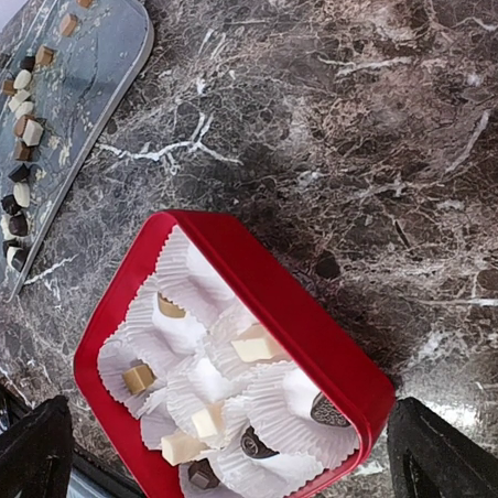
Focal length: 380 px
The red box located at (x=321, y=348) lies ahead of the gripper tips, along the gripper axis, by 7.8 cm.
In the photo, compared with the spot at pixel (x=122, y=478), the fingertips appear higher.
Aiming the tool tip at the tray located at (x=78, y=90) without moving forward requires 16.9 cm to the left and 6.8 cm up.
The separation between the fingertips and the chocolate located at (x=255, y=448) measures 16.1 cm.
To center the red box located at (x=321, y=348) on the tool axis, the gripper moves 4.6 cm to the right and 4.4 cm down.
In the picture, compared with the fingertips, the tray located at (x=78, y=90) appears higher.
